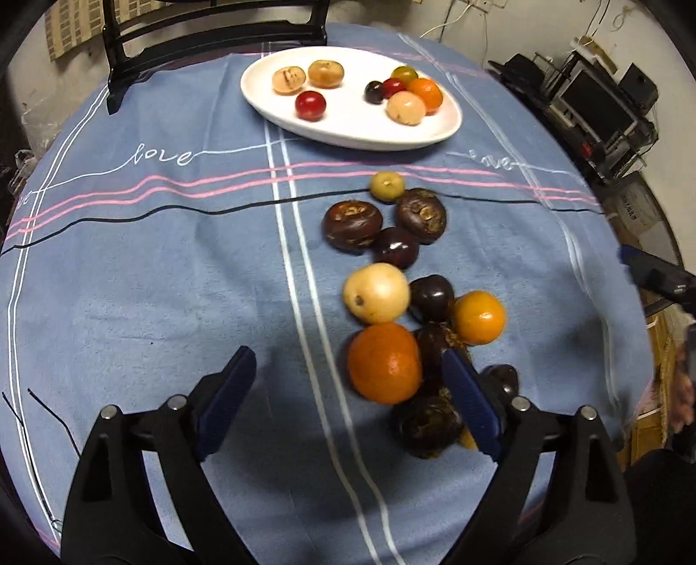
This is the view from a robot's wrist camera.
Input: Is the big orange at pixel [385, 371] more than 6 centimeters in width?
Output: No.
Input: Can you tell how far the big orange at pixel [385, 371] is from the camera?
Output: 12.2 centimeters.
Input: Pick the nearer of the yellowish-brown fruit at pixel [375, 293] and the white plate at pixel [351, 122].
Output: The yellowish-brown fruit.
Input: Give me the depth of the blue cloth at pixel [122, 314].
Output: 13.1 centimeters.
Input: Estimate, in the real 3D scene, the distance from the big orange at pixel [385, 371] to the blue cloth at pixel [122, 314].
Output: 17.2 centimeters.
